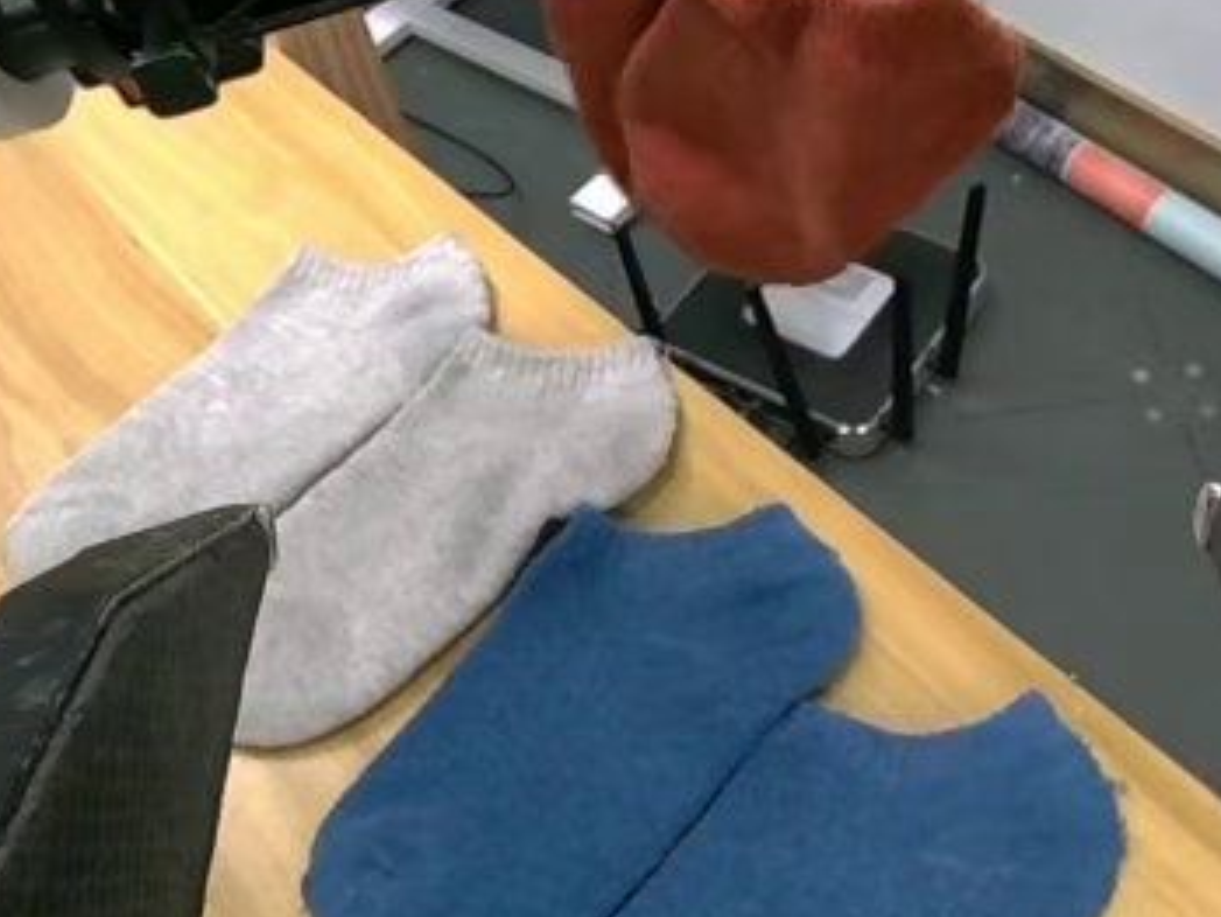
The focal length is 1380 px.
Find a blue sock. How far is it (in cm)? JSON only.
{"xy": [641, 659], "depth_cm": 36.6}
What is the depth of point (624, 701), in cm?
36.0
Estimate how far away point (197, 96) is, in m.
0.239
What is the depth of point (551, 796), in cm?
34.7
